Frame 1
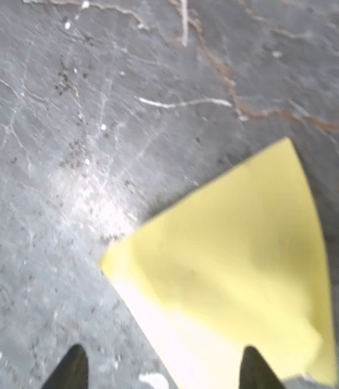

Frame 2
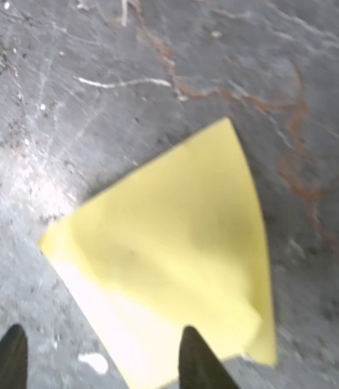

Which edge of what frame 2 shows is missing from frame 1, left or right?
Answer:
right
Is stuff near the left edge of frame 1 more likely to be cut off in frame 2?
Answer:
yes
